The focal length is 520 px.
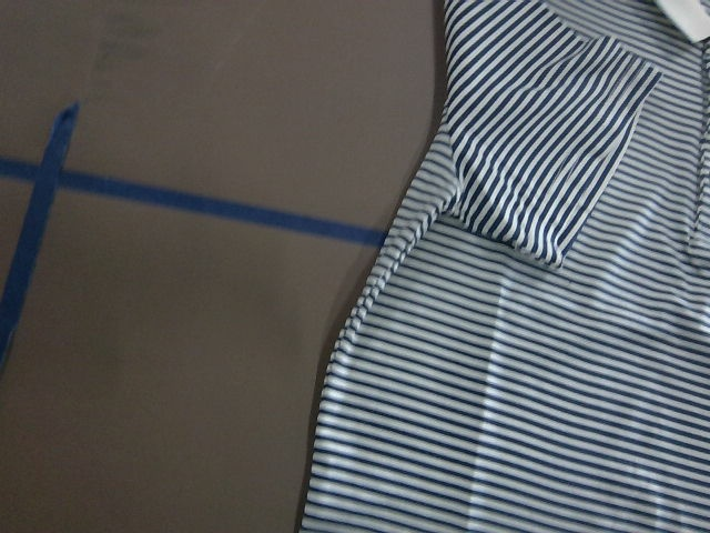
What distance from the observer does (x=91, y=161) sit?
25.7 cm

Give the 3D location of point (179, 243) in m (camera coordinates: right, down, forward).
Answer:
(-0.088, -0.013, 0.259)

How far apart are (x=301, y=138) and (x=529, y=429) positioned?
20.1 centimetres

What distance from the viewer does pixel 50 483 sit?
0.750 ft

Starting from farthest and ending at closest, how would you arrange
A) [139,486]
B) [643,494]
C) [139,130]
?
1. [643,494]
2. [139,130]
3. [139,486]

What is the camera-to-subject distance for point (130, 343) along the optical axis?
0.807 ft

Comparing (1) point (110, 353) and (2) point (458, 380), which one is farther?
(2) point (458, 380)

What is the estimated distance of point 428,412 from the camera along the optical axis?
0.267m

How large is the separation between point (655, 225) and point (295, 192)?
22.4cm

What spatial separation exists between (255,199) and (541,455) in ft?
0.674

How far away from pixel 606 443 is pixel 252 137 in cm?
25.9

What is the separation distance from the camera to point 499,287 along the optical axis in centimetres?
29.2

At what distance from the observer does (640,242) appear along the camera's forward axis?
1.039ft

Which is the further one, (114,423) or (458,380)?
(458,380)

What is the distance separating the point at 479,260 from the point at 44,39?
0.848 feet

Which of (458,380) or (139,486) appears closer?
(139,486)

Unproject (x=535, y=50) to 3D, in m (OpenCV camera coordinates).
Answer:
(0.114, -0.139, 0.326)

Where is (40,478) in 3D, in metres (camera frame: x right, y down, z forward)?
(-0.140, 0.093, 0.228)

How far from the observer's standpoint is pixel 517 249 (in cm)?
29.5

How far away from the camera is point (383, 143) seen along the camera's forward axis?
294 mm

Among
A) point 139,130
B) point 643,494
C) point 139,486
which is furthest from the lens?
point 643,494

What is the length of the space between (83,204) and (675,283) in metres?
0.337

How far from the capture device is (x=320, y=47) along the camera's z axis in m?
0.298
